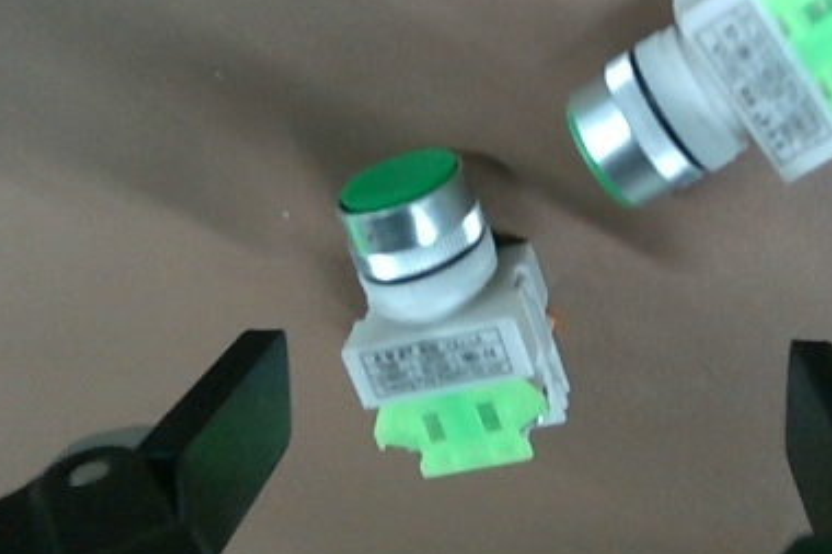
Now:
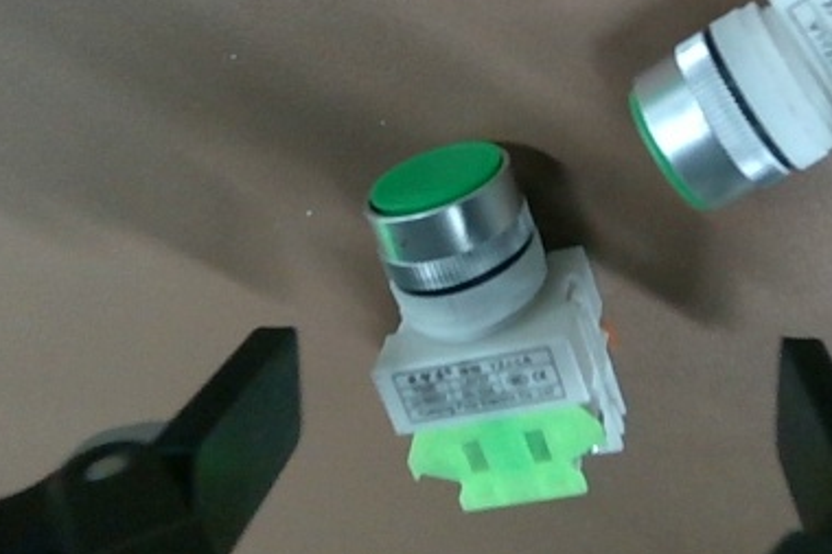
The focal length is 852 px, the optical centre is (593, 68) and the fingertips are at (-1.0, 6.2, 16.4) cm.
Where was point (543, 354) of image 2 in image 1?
[493, 333]
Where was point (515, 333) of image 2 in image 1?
[468, 316]
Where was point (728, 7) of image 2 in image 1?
[649, 30]
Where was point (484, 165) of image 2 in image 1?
[441, 169]
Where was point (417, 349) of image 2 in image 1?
[381, 331]
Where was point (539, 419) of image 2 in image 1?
[490, 392]
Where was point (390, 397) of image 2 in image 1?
[358, 375]
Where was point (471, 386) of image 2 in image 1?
[430, 363]
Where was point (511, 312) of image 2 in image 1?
[465, 297]
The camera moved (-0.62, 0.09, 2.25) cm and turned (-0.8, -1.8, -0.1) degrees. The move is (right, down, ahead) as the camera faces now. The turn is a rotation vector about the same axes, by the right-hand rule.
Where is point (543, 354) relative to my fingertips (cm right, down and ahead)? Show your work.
Same point in image 1: (493, 333)
Lens distortion: small
Corrected for the turn = (493, 333) rotated by (0.8, 1.8, 0.1) degrees = (520, 319)
Shift in y = 319 - 354 = -35 px
Pixels from centre = 319 - 68 = 251 px
Depth = (focal length * move down - pixels from centre * move ahead) / shift = (852 * 0.09 - 251 * 2.25) / (-35) = (76.68 - 564.75) / (-35) = -488.07 / (-35) = 13.9 cm
Right of the camera = (x - centre x) * depth / focal length = (543 - 593) * 13.9 / 852 = -0.8 cm
Down from the camera = (y - centre y) * depth / focal length = (354 - 68) * 13.9 / 852 = 4.7 cm
Offset = (right, down, depth) - fingertips = (-0.8, 4.7, 13.9) - (-1.0, 6.2, 16.4) = (0.2, -1.5, -2.5) cm
Between the fingers? maybe
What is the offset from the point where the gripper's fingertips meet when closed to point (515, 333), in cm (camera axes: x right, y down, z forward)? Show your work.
Same point in image 1: (468, 316)
Lens distortion: small
Corrected for the turn = (468, 316) rotated by (0.8, 1.8, 0.1) degrees = (495, 302)
Shift in y = 302 - 333 = -31 px
Pixels from centre = 302 - 68 = 234 px
Depth = (focal length * move down - pixels from centre * move ahead) / shift = (852 * 0.09 - 234 * 2.25) / (-31) = (76.68 - 526.5) / (-31) = -449.82 / (-31) = 14.5 cm
Right of the camera = (x - centre x) * depth / focal length = (515 - 593) * 14.5 / 852 = -1.3 cm
Down from the camera = (y - centre y) * depth / focal length = (333 - 68) * 14.5 / 852 = 4.5 cm
Offset = (right, down, depth) - fingertips = (-1.3, 4.5, 14.5) - (-1.0, 6.2, 16.4) = (-0.3, -1.7, -1.9) cm
Between the fingers? no
